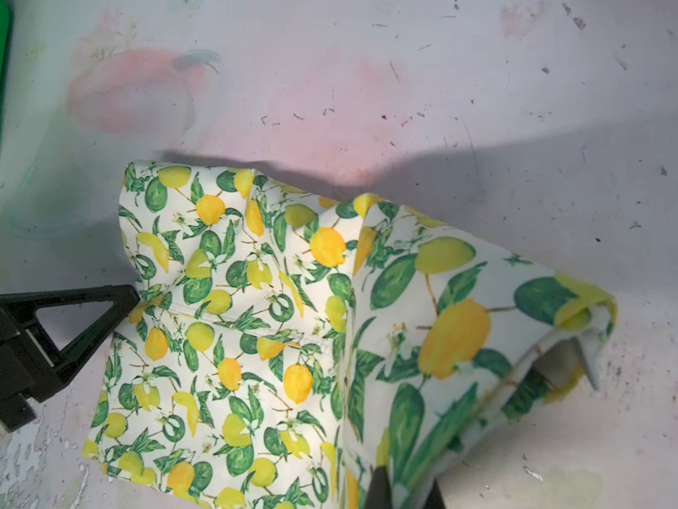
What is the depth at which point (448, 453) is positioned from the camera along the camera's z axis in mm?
69

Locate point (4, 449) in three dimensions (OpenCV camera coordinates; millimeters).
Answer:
(-316, 177, 374)

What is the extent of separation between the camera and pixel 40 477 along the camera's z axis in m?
0.348

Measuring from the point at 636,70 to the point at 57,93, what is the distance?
51.3 centimetres

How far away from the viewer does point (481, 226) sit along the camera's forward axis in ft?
0.697

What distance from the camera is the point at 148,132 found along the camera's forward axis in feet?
1.157

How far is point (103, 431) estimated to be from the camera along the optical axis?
12.05 inches

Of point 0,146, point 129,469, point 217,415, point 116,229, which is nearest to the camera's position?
point 217,415

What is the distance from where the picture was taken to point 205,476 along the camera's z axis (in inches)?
10.29

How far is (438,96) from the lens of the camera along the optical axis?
238mm

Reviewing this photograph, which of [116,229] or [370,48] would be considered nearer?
[370,48]

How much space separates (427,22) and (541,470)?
0.288m

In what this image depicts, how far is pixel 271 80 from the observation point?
0.990 feet

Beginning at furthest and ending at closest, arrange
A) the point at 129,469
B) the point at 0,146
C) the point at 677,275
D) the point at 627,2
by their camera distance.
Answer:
the point at 0,146 > the point at 129,469 > the point at 627,2 > the point at 677,275

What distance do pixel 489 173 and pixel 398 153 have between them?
0.213 ft

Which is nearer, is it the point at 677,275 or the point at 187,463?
the point at 677,275

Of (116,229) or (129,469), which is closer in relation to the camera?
(129,469)

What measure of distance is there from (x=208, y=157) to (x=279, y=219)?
12.4 cm

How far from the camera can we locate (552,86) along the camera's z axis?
0.206 metres

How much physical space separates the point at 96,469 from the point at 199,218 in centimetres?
22.9

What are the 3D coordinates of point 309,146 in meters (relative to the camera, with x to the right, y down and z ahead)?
(-0.020, -0.077, 0.277)

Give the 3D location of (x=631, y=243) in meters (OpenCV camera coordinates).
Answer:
(0.170, -0.007, 0.175)

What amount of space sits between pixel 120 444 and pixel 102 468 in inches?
1.58
